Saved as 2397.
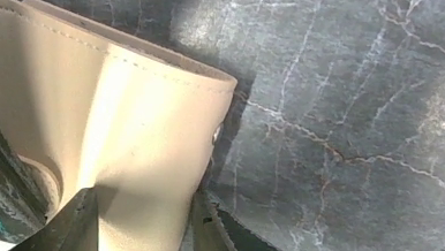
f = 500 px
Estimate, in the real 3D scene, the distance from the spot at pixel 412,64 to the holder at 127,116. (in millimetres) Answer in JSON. {"estimate_mm": 73}
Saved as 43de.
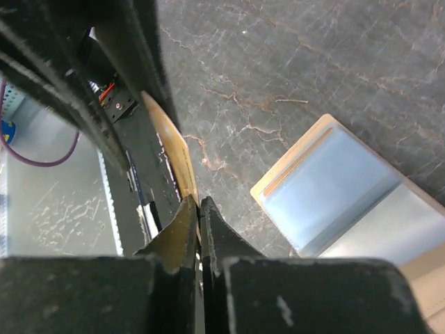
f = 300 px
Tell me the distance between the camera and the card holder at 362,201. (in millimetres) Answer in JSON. {"estimate_mm": 238}
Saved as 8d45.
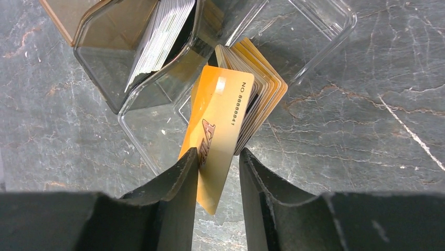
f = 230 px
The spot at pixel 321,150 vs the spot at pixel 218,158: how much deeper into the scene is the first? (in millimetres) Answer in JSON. {"estimate_mm": 43}
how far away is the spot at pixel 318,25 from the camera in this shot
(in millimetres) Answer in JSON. {"estimate_mm": 160}
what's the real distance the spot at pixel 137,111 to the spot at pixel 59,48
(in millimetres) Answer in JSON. {"estimate_mm": 182}
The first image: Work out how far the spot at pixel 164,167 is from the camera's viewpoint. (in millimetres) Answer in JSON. {"estimate_mm": 136}
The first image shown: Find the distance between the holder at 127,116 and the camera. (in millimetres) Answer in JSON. {"estimate_mm": 133}
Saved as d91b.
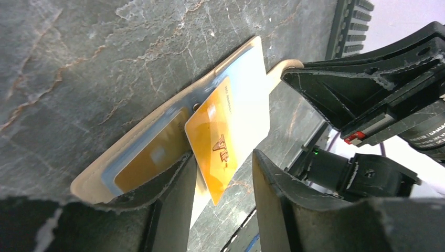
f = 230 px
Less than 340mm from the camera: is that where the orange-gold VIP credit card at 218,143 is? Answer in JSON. {"estimate": true}
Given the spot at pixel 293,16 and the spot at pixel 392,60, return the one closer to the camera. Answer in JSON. {"estimate": "spot at pixel 392,60"}
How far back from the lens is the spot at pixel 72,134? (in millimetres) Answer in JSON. {"estimate_mm": 97}
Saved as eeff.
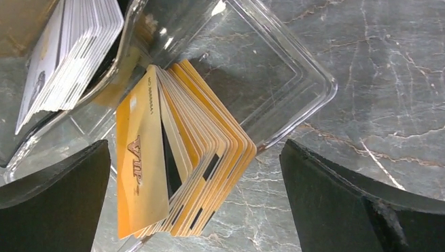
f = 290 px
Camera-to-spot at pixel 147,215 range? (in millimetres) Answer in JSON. {"estimate_mm": 140}
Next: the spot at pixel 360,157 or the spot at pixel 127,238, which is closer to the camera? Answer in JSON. {"estimate": "spot at pixel 360,157"}
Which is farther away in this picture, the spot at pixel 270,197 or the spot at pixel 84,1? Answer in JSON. {"estimate": "spot at pixel 270,197"}
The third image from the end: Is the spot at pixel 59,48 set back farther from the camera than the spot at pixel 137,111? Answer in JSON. {"estimate": true}
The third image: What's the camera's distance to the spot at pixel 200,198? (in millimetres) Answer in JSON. {"estimate_mm": 138}
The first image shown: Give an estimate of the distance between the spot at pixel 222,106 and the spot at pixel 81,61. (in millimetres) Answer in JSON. {"estimate_mm": 41}
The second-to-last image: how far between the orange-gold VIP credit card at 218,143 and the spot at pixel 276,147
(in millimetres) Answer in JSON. {"estimate_mm": 144}
